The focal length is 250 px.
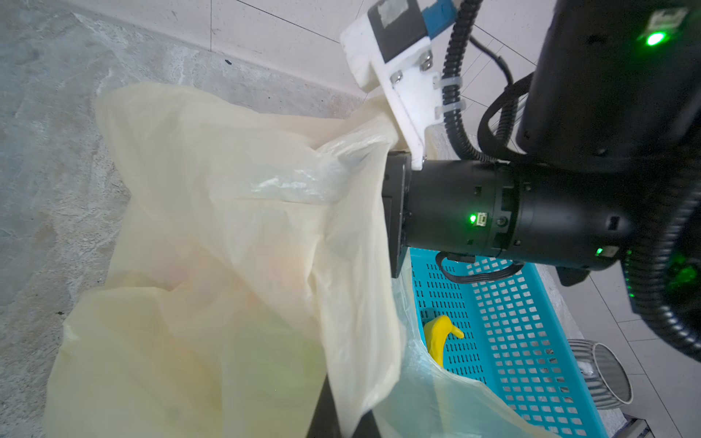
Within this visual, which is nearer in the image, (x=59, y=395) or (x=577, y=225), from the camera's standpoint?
(x=577, y=225)

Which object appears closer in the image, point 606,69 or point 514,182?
point 606,69

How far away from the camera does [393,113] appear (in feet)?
0.466

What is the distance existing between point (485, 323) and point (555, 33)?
1.347 ft

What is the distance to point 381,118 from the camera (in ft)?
0.474

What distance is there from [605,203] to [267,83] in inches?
17.85

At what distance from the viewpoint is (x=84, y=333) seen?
20.2cm

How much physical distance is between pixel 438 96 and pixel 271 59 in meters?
0.422

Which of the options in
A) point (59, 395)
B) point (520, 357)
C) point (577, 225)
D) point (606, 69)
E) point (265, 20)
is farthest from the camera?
point (265, 20)

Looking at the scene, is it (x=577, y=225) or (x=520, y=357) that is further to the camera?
(x=520, y=357)

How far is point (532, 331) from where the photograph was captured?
1.166 feet

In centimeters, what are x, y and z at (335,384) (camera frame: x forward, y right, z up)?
(7.3, -0.1, -4.3)

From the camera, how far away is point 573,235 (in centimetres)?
13.4

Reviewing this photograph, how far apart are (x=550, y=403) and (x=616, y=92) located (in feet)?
1.220

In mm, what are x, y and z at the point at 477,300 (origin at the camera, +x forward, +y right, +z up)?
(439, 245, -117)

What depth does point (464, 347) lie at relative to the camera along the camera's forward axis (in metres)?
0.390

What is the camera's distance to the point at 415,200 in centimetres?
14.9

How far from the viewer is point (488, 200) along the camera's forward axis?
5.59 inches

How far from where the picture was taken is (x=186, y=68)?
14.27 inches

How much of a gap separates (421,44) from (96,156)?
0.336 meters

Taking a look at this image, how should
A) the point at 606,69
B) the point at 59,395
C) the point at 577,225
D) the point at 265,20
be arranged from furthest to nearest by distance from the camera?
the point at 265,20, the point at 59,395, the point at 577,225, the point at 606,69

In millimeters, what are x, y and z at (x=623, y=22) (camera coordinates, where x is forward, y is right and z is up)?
(97, 111, 77)

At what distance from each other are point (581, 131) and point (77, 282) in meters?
0.373
